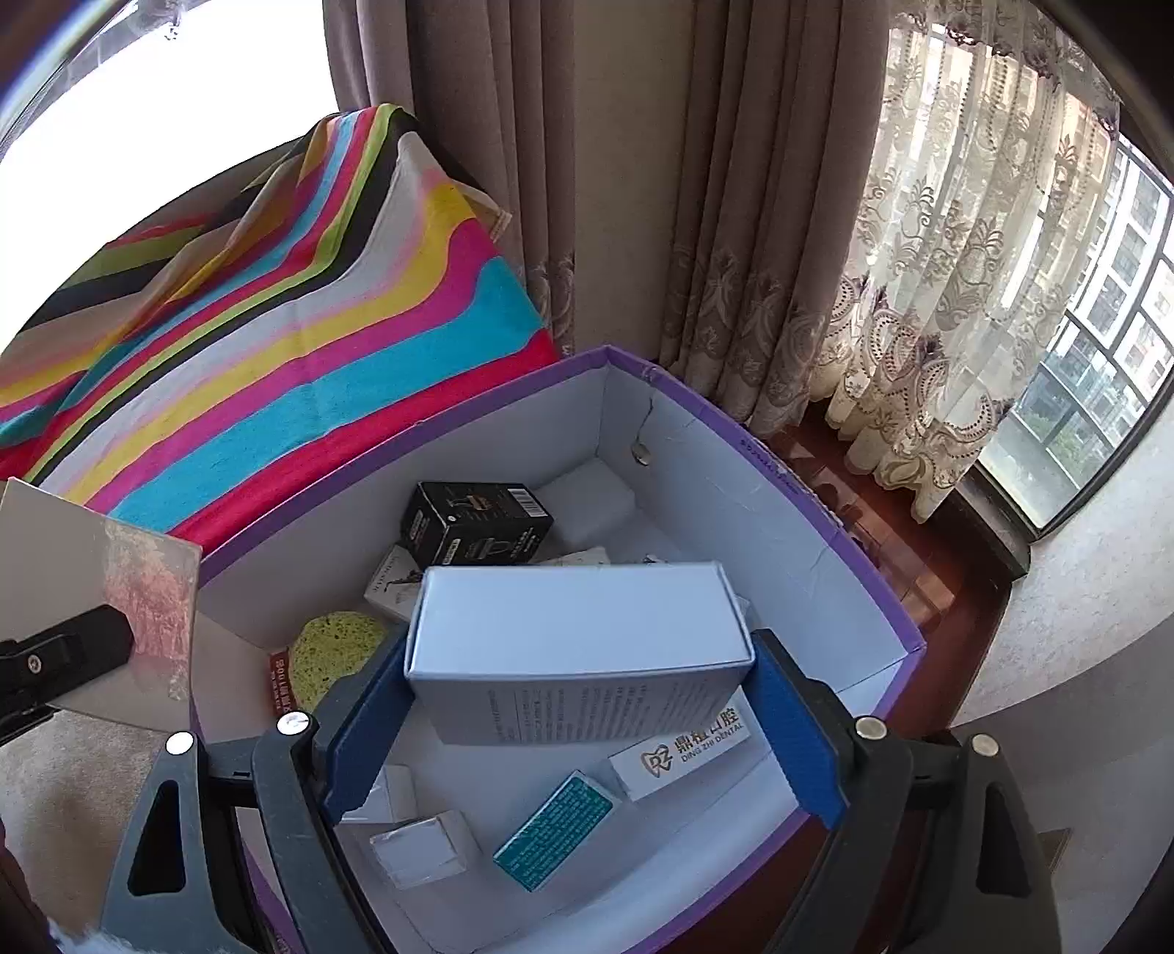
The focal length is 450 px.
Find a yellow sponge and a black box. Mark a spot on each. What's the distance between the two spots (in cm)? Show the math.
Yellow sponge: pixel (334, 650), depth ≈ 22.8 cm
Black box: pixel (478, 522), depth ≈ 24.0 cm
Difference in the image plane ≈ 11.7 cm
Depth difference = 24.0 - 22.8 = 1.2 cm
Distance = √(difference in the image plane² + depth difference²) = √(11.7² + 1.2²) = 11.8 cm
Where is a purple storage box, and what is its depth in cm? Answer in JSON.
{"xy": [815, 507], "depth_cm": 19.7}
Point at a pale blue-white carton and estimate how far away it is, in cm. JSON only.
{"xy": [580, 646], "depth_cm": 9.7}
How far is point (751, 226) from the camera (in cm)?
66.1
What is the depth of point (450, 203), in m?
0.271
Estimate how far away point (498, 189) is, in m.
0.462
